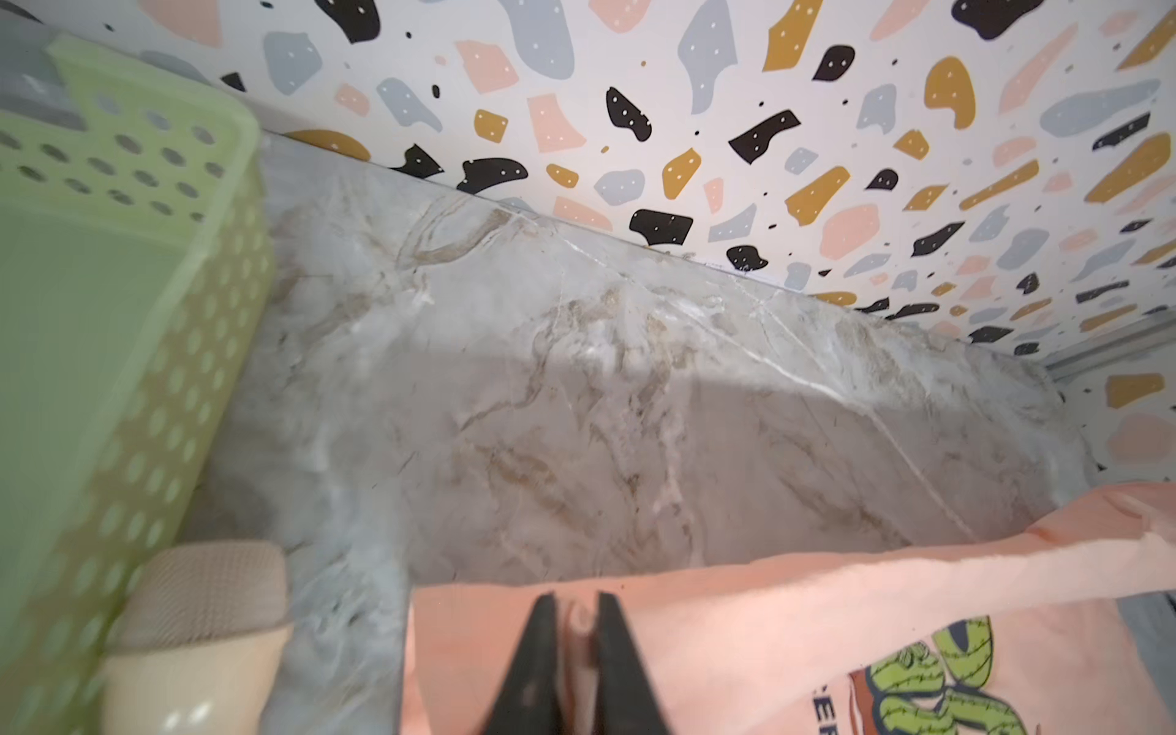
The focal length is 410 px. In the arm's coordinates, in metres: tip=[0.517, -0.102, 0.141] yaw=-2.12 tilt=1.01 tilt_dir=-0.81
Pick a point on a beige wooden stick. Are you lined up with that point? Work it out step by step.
Beige wooden stick: at (198, 623)
Spot straight below the gripper: (576, 624)
Gap right in the image ≈ -0.093 m
Gap up in the image ≈ 0.001 m
Image right, in the arm's axes = (cos(yaw), sin(yaw)) = (cos(-2.12), sin(-2.12)) = (-0.522, -0.853)
Image up, in the arm's axes = (-sin(yaw), cos(yaw)) = (0.853, -0.522)
Move = gap right × image right + gap up × image up = -0.093 × (-0.522, -0.853) + 0.001 × (0.853, -0.522) = (0.049, 0.079) m
New position = tip + move = (0.517, -0.102) + (0.049, 0.079) = (0.566, -0.023) m
Length of the move = √(0.049² + 0.079²) = 0.093 m
Lined up (within 0.02 m)? 0.093 ≥ 0.02, so no
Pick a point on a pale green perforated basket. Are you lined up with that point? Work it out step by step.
Pale green perforated basket: at (127, 319)
Spot straight below the gripper: (576, 624)
Gap right in the image ≈ -0.171 m
Gap up in the image ≈ 0.117 m
Image right, in the arm's axes = (cos(yaw), sin(yaw)) = (cos(-2.12), sin(-2.12)) = (-0.522, -0.853)
Image up, in the arm's axes = (-sin(yaw), cos(yaw)) = (0.853, -0.522)
Move = gap right × image right + gap up × image up = -0.171 × (-0.522, -0.853) + 0.117 × (0.853, -0.522) = (0.189, 0.085) m
New position = tip + move = (0.517, -0.102) + (0.189, 0.085) = (0.706, -0.017) m
Length of the move = √(0.189² + 0.085²) = 0.207 m
Lined up (within 0.02 m)? 0.207 ≥ 0.02, so no
